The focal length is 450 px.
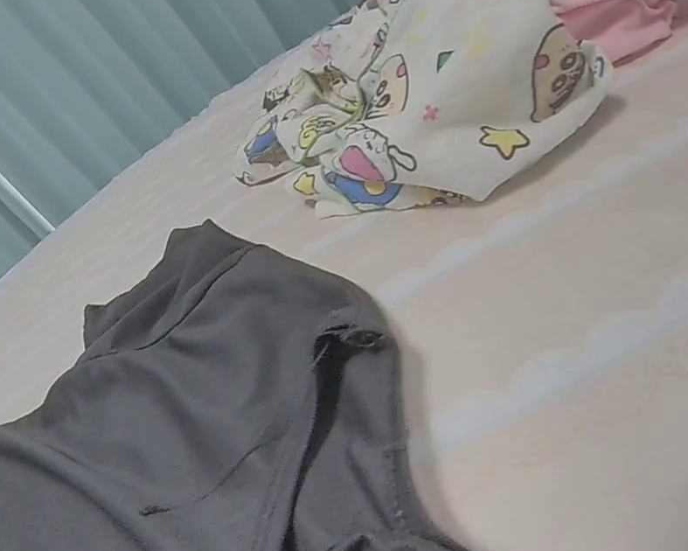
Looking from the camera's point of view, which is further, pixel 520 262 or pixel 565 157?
pixel 565 157

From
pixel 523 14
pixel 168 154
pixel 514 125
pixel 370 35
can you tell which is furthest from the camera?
pixel 168 154

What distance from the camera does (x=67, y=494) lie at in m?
0.200

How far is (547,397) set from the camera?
14.0 centimetres

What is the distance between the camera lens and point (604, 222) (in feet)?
0.614

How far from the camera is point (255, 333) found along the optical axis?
22.6 cm

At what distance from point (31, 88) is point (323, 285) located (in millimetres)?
1601

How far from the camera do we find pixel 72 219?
3.573ft

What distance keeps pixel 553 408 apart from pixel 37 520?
265 millimetres

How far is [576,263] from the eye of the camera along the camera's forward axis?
178 millimetres

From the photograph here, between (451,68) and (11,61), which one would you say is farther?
(11,61)

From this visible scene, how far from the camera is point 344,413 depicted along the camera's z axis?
0.163 meters

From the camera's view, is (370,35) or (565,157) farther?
(370,35)

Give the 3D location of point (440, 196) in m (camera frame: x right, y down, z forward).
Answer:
(0.051, -0.042, 0.249)

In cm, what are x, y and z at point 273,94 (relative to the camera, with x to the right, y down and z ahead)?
(-6.3, -17.8, 44.1)

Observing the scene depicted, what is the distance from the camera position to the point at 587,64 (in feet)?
0.755

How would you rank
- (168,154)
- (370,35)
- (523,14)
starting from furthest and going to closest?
(168,154) → (370,35) → (523,14)

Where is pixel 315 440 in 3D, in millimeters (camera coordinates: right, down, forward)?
(-9, 61, 162)

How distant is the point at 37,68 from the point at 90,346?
1448 millimetres

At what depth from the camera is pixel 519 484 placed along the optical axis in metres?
0.122

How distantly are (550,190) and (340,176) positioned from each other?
0.379ft

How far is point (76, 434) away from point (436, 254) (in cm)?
23.8

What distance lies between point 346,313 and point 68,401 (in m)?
0.224
